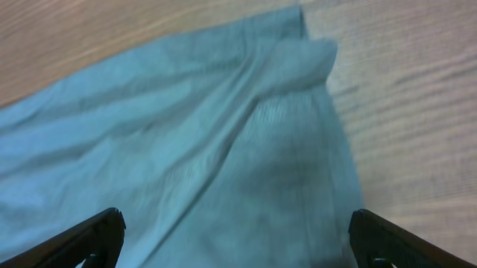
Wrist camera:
In this wrist-cam shot, is the grey cloth at (186, 135) on the left or the right side of the fingers?
Left.
remaining TCP advance to the grey cloth at (186, 135), in mm?
162 mm.
